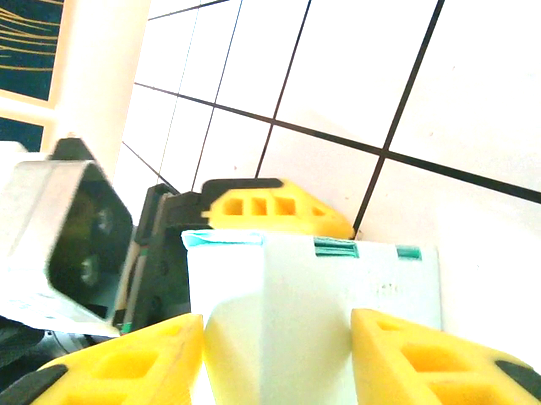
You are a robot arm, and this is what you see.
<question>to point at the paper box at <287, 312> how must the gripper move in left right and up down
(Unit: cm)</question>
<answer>0.2 right, then 1.3 up</answer>
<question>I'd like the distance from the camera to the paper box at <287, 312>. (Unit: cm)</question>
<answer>8.1</answer>
